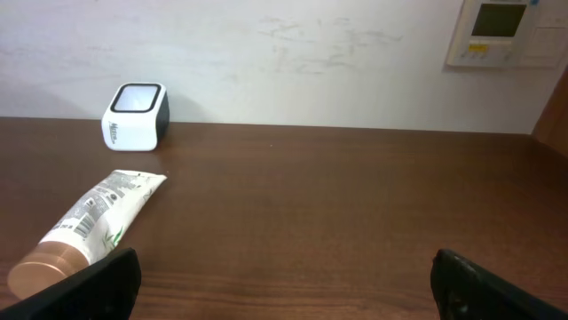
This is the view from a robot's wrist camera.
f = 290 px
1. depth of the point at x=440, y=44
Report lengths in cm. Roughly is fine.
56 cm
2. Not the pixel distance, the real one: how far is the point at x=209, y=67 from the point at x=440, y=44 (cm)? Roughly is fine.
46 cm
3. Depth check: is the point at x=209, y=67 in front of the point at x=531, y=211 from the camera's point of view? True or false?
False
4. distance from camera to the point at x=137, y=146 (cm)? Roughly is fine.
50 cm
